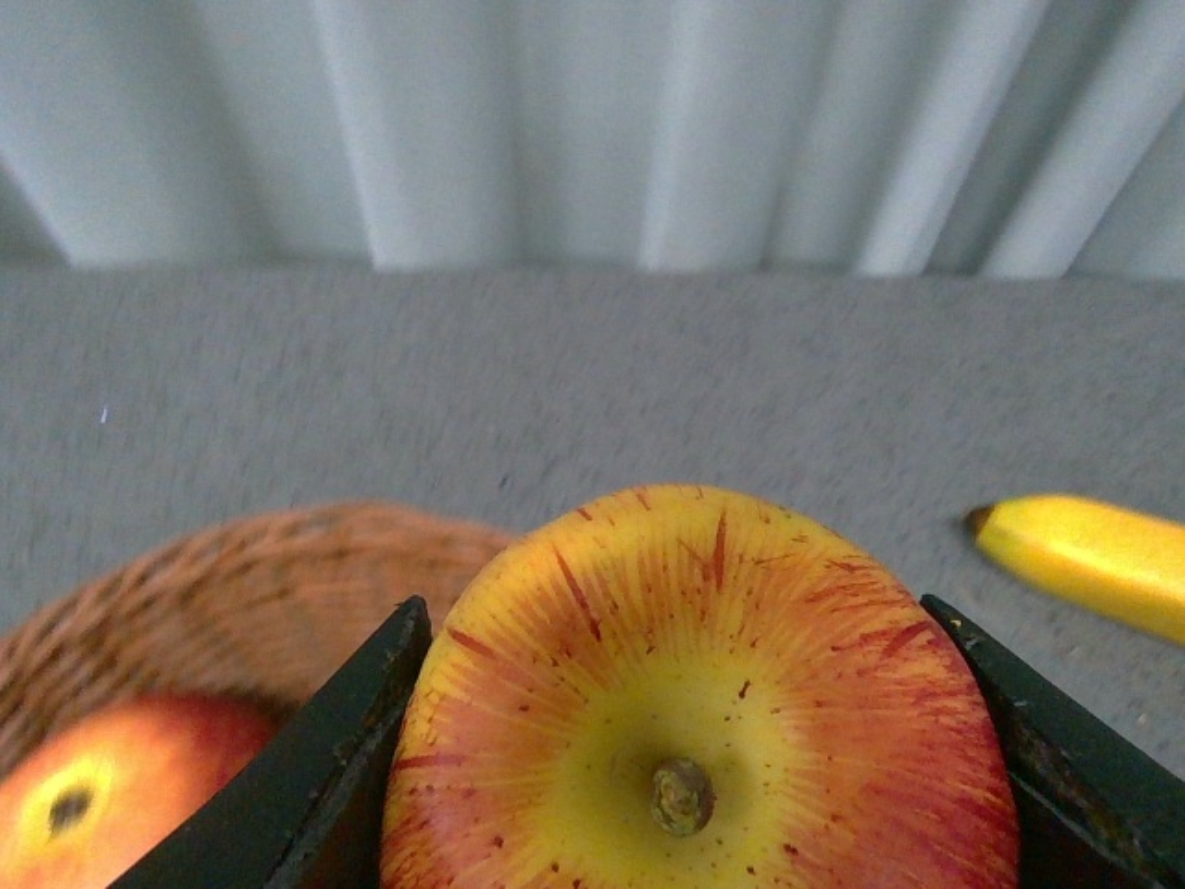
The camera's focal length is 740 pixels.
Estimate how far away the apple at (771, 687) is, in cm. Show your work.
Physical span ≈ 5.7 cm
Edge pixels: (417, 687), (976, 687)
Span in the image = 976 - 417 = 559 px
Depth = focal length × physical span / span in the image = 740 × 5.7 / 559 = 7.5 cm
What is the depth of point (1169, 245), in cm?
40.1
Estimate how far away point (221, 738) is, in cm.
16.9
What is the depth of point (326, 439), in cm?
30.5
